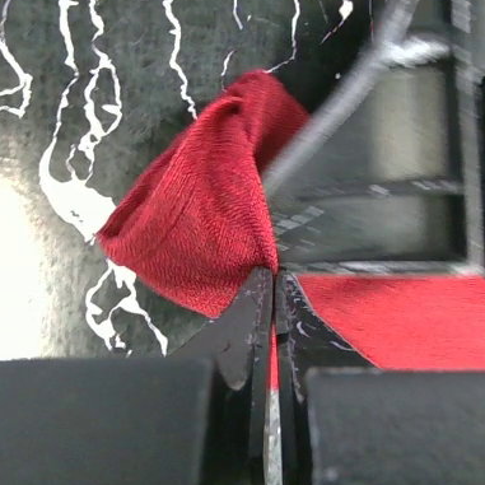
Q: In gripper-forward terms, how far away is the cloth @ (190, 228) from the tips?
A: In the pointing direction, the distance still to close between the jaws and the cloth @ (190, 228) is 1.4 centimeters.
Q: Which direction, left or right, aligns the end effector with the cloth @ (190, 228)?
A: The cloth @ (190, 228) lies to the gripper's left.
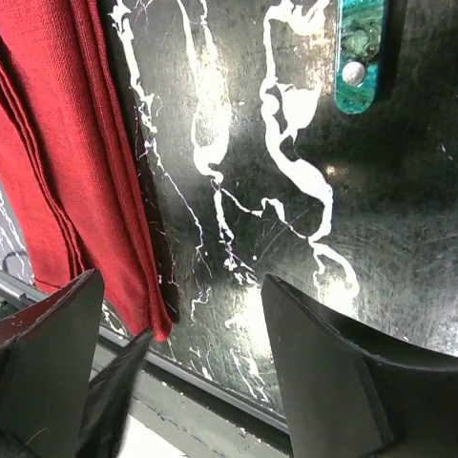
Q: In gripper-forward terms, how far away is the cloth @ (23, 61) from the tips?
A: In the pointing direction, the distance still to close between the jaws and the cloth @ (23, 61) is 11.3 centimeters.
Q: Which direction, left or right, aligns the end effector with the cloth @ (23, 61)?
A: The cloth @ (23, 61) lies to the gripper's left.
